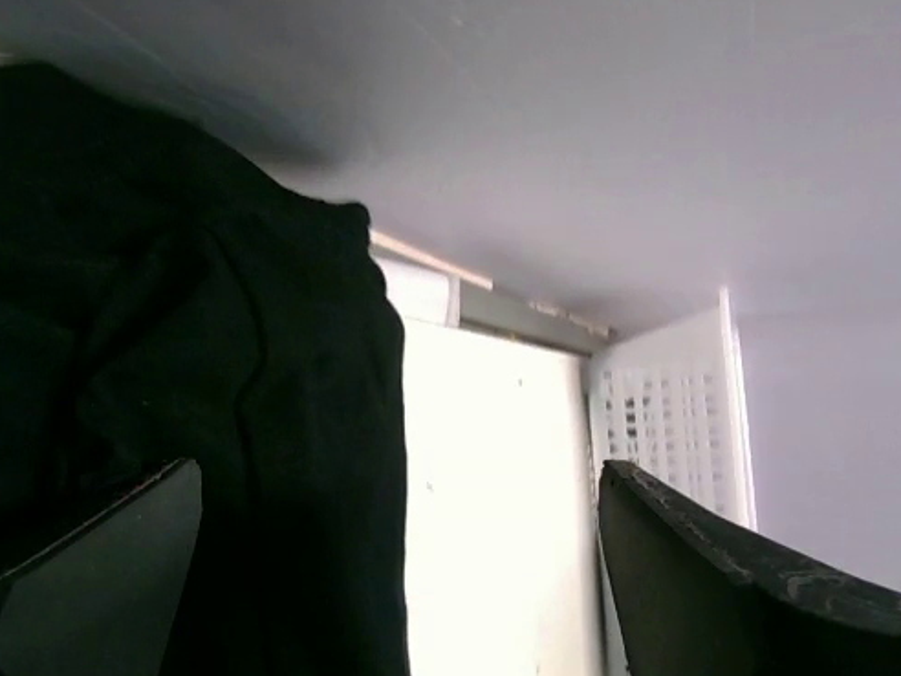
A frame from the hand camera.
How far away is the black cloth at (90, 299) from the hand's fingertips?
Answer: 7.0 centimetres
